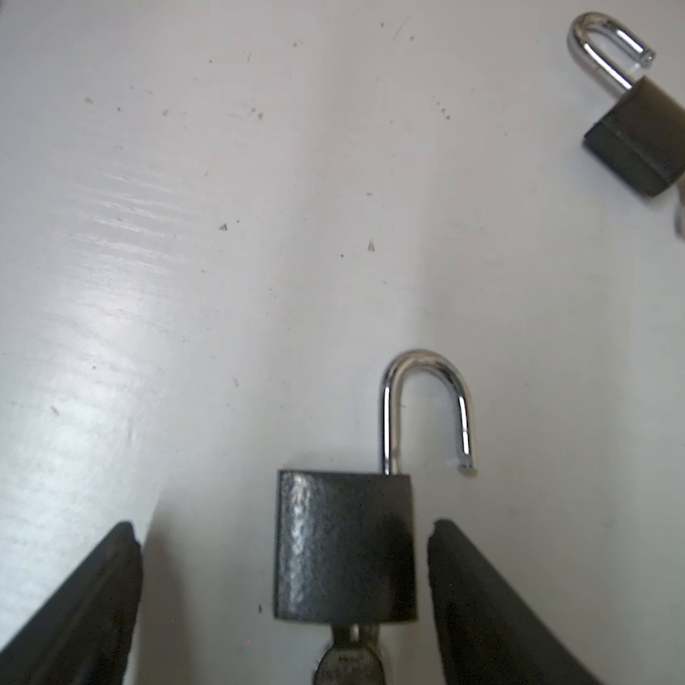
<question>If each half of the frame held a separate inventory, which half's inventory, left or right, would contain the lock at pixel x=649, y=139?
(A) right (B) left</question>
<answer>A</answer>
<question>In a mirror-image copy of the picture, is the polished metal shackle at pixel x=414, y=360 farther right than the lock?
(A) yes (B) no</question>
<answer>A</answer>
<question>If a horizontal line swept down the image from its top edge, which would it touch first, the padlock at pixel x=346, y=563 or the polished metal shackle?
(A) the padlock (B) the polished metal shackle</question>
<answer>B</answer>
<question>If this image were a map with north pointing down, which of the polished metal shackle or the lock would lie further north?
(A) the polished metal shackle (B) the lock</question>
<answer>A</answer>
